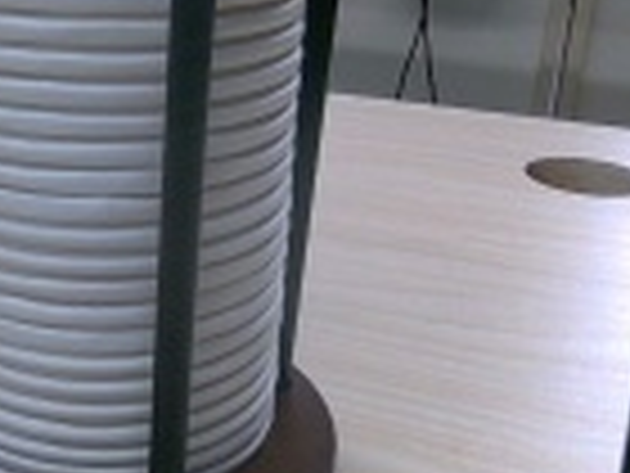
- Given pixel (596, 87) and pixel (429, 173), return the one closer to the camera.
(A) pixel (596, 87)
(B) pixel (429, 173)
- (B) pixel (429, 173)
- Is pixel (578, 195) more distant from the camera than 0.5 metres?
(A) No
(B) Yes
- (A) No
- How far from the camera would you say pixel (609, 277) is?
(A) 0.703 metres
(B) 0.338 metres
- (B) 0.338 metres
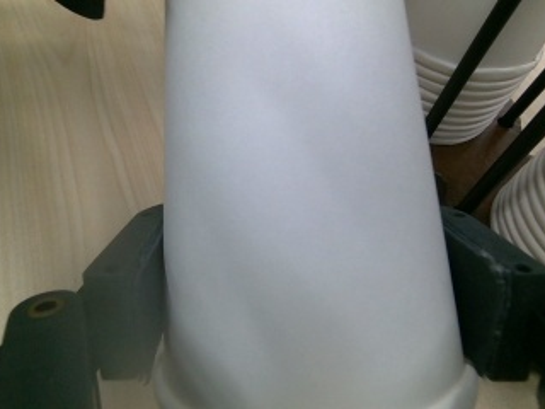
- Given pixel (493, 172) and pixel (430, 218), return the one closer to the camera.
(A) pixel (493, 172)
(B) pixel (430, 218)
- (B) pixel (430, 218)
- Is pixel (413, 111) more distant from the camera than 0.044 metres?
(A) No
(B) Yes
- (B) Yes
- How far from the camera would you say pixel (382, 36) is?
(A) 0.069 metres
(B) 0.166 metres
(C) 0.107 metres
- (A) 0.069 metres
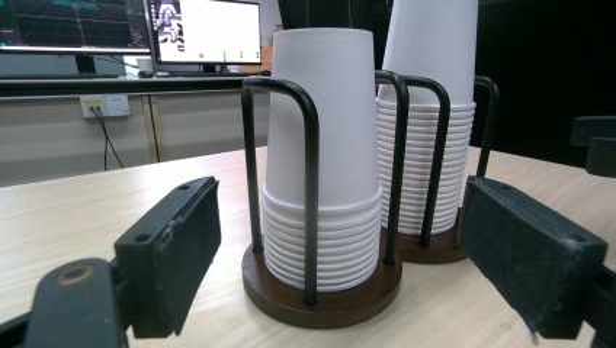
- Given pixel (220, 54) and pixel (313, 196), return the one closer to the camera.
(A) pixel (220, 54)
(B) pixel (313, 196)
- (B) pixel (313, 196)
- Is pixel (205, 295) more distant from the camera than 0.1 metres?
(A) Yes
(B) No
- (A) Yes
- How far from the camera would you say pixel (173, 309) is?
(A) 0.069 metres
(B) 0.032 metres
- (A) 0.069 metres
